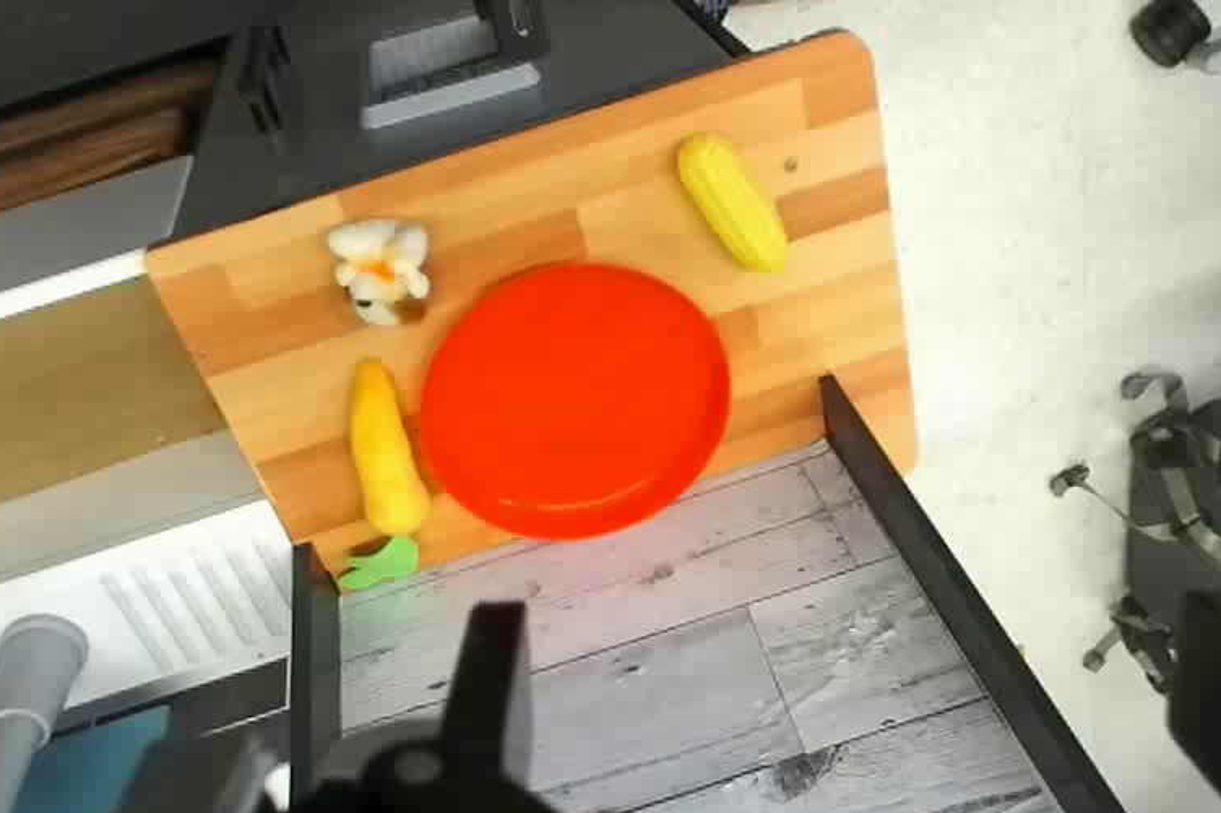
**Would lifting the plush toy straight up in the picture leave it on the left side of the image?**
yes

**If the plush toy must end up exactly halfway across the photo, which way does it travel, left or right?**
right

